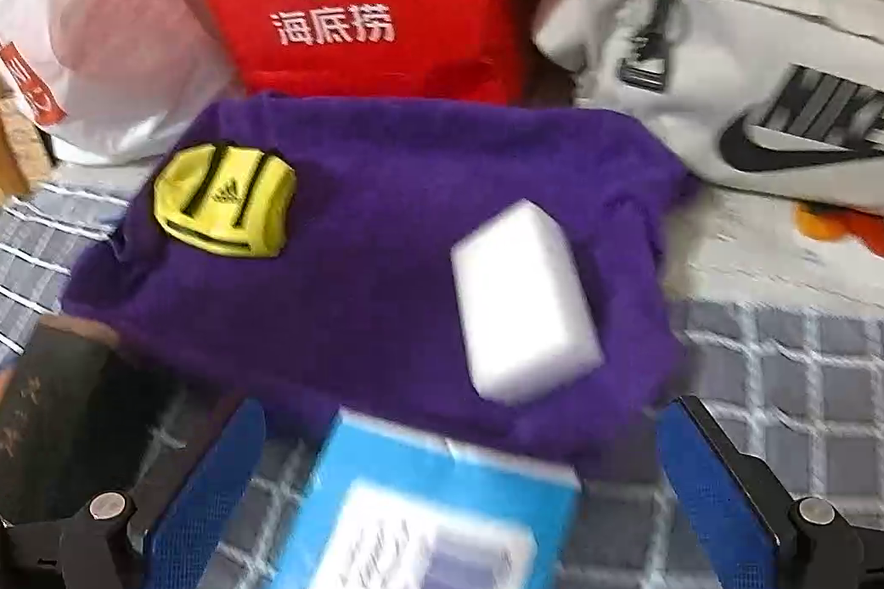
Input: For a two-finger grasp, how wide is the white sponge block seen at (529, 330)?
[A] 55 millimetres
[B] 33 millimetres
Output: A
Input: how long is the white sponge block seen at (529, 330)
[A] 84 millimetres
[B] 177 millimetres
[C] 374 millimetres
Output: A
Input: Find the real distance, not the image one, between the white sponge block seen at (529, 330) and the Nike pouch seen at (802, 51).
[A] 208 millimetres
[B] 479 millimetres
[C] 315 millimetres
[D] 137 millimetres
Output: A
